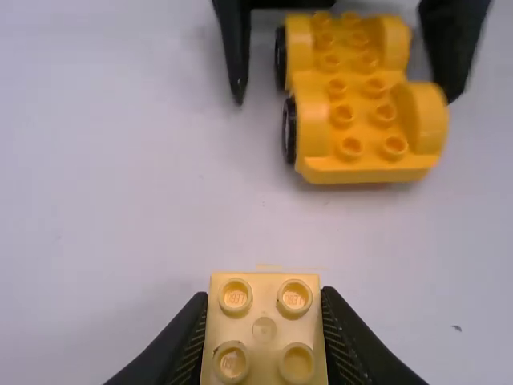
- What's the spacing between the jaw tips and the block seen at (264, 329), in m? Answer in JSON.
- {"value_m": 0.013}
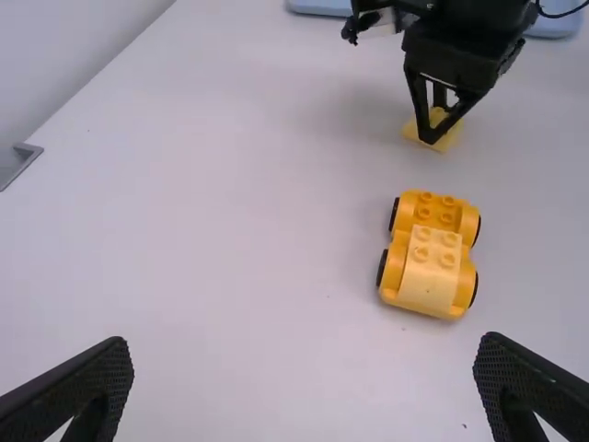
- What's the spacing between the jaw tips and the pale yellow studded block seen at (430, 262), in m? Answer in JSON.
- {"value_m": 0.147}
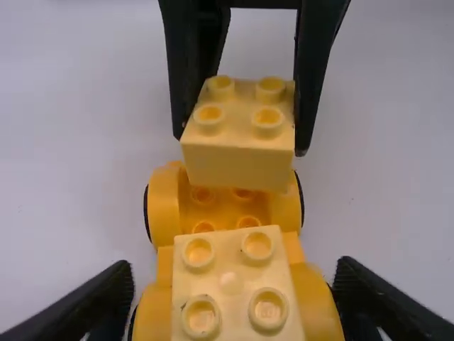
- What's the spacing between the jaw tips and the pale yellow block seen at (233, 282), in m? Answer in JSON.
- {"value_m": 0.023}
